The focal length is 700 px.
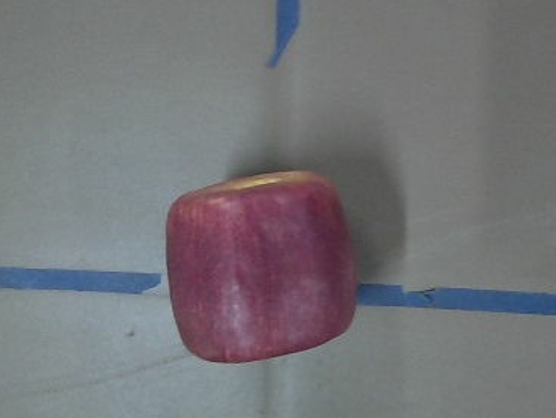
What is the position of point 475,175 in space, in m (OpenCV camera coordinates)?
(0.085, -0.014, 0.297)

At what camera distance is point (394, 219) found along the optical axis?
30.6cm

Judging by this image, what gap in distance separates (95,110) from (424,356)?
0.184 meters

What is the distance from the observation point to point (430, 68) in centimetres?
29.5

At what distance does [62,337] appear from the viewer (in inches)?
13.43

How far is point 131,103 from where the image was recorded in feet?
1.050

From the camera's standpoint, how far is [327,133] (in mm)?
306

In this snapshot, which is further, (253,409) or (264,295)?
(253,409)

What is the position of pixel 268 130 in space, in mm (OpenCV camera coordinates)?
(-4, -34, 311)

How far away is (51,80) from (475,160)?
19.1 centimetres

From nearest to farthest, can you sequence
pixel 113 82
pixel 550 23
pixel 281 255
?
pixel 281 255 → pixel 550 23 → pixel 113 82

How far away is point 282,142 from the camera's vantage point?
0.310 m

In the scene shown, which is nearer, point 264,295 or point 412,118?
point 264,295

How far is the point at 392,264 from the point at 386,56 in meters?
0.091

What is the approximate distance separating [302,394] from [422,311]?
68mm

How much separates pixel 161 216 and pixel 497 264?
0.152 metres

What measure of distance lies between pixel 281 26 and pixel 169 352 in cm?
15.7

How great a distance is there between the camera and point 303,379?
12.76 inches

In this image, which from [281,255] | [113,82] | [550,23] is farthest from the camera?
[113,82]

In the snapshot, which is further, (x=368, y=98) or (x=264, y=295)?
(x=368, y=98)

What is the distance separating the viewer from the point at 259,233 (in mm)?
254

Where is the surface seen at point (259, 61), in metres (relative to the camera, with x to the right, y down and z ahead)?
(-0.008, -0.064, 0.307)

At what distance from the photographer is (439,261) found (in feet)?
1.001
